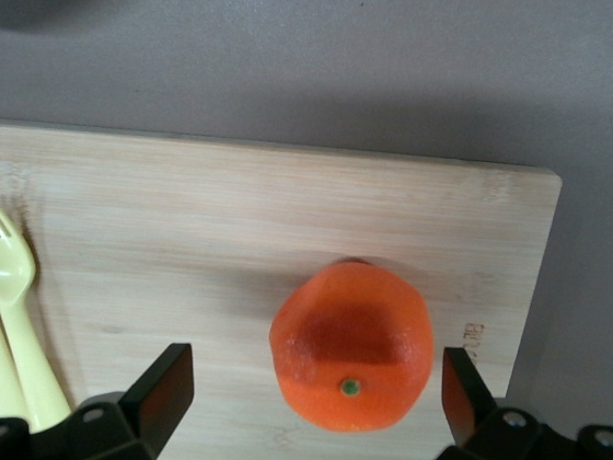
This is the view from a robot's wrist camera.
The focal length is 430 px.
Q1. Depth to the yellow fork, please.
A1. 0.213 m

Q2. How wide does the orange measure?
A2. 0.070 m

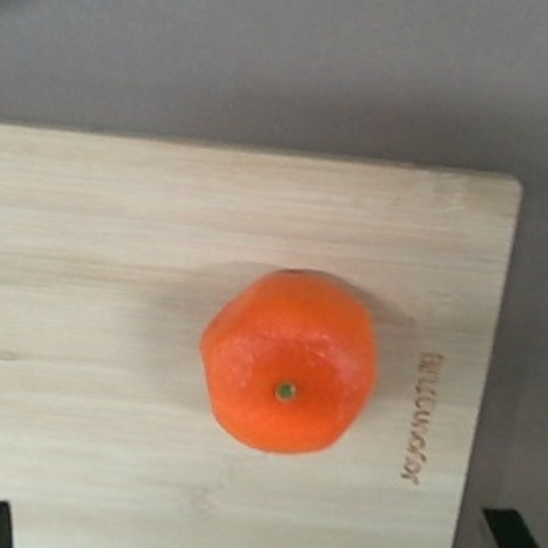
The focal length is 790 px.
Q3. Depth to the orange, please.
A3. 0.307 m

